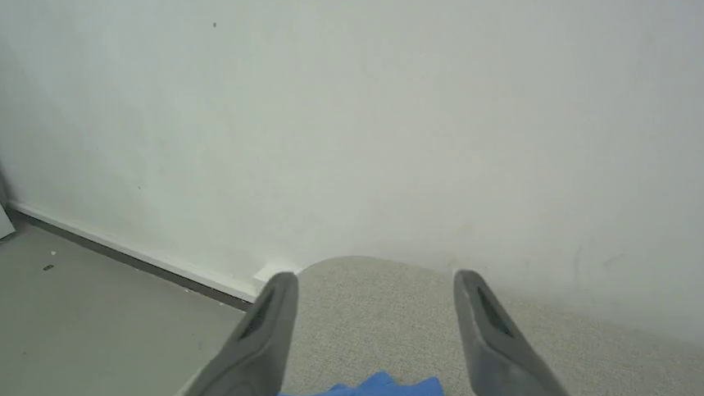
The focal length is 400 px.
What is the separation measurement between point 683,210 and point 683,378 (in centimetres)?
18.5

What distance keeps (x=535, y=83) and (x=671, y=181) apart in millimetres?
173

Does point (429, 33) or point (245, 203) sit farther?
point (245, 203)

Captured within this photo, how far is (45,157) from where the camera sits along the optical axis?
1.237 m

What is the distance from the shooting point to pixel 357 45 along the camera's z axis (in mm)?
511

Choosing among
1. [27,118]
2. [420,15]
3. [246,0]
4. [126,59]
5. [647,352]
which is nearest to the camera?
[647,352]

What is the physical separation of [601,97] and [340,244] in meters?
0.463

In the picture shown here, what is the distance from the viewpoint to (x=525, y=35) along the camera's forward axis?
39.9cm

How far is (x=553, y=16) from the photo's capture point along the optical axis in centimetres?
37.8

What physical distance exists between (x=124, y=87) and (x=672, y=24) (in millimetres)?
882

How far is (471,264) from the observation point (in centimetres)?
57.1

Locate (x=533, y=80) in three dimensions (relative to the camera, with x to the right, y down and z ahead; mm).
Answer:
(190, -124, 415)

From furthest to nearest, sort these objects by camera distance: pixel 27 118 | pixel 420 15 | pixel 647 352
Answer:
pixel 27 118 → pixel 420 15 → pixel 647 352

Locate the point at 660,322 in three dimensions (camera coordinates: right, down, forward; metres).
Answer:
(0.384, 0.155, 0.455)

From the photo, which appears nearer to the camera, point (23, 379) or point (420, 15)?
point (420, 15)

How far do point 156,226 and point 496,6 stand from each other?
37.55 inches

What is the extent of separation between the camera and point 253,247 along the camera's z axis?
2.857 feet

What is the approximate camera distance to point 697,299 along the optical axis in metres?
0.418

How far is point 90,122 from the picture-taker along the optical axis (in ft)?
3.202

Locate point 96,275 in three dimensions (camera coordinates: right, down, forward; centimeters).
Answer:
(-65.7, 20.0, 107.8)

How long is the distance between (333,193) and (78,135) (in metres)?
0.760

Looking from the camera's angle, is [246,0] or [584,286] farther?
[246,0]

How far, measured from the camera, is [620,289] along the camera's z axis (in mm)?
465
